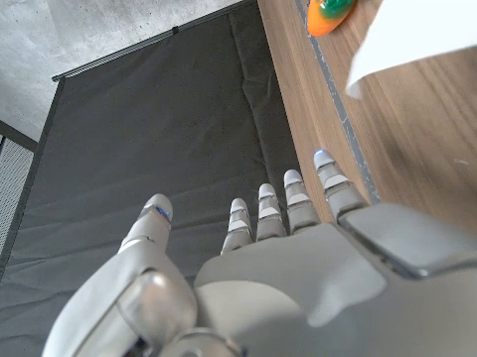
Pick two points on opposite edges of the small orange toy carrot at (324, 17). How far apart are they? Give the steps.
Actual span ~ 3.6 cm
Endpoints: (307, 17), (344, 17)
Apparent span = 344 - 307 = 37 px
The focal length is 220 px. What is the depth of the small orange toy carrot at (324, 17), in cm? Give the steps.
Depth = focal length * actual span / apparent span = 220 * 3.6 / 37 = 21.4 cm
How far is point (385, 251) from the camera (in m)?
0.061
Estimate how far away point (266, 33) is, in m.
0.674
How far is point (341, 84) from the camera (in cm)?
26.3
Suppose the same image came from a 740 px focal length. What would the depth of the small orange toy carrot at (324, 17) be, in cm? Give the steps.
Depth = focal length * actual span / apparent span = 740 * 3.6 / 37 = 72.0 cm
